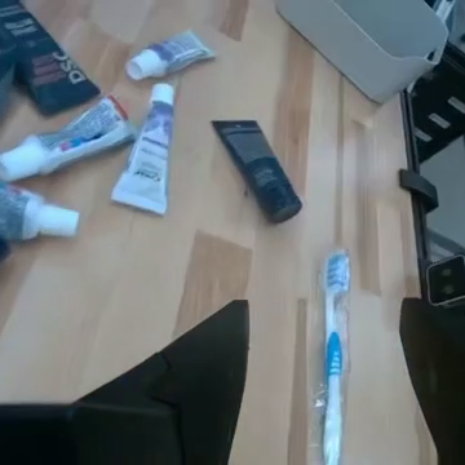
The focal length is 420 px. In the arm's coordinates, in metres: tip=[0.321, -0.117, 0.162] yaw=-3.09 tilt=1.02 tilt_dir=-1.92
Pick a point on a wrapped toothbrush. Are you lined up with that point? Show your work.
Wrapped toothbrush: pixel (331, 355)
Spot straight below the gripper: (144, 411)
Offset right in the picture ≈ 0.130 m
Offset up in the picture ≈ 0.049 m
Picture right, in the arm's axes = (cos(yaw), sin(yaw)) = (cos(-3.09), sin(-3.09)) = (-0.999, -0.052)
Picture up, in the arm's axes = (-sin(yaw), cos(yaw)) = (0.052, -0.999)
Move = offset right × picture right + offset up × picture up = 0.130 × (-0.999, -0.052) + 0.049 × (0.052, -0.999) = (-0.127, -0.056) m
New position = tip + move = (0.321, -0.117) + (-0.127, -0.056) = (0.194, -0.173) m
Distance to move = √((-0.127)² + (-0.056)²) = 0.139 m
Lined up (within 0.02 m)? 0.139 ≥ 0.02, so no
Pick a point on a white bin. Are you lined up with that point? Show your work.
White bin: pixel (367, 38)
Spot straight below the gripper: (144, 411)
Offset right in the picture ≈ 0.161 m
Offset up in the picture ≈ 0.402 m
Picture right, in the arm's axes = (cos(yaw), sin(yaw)) = (cos(-3.09), sin(-3.09)) = (-0.999, -0.052)
Picture up, in the arm's axes = (-sin(yaw), cos(yaw)) = (0.052, -0.999)
Move = offset right × picture right + offset up × picture up = 0.161 × (-0.999, -0.052) + 0.402 × (0.052, -0.999) = (-0.140, -0.410) m
New position = tip + move = (0.321, -0.117) + (-0.140, -0.410) = (0.181, -0.527) m
Distance to move = √((-0.140)² + (-0.410)²) = 0.433 m
Lined up (within 0.02 m)? 0.433 ≥ 0.02, so no
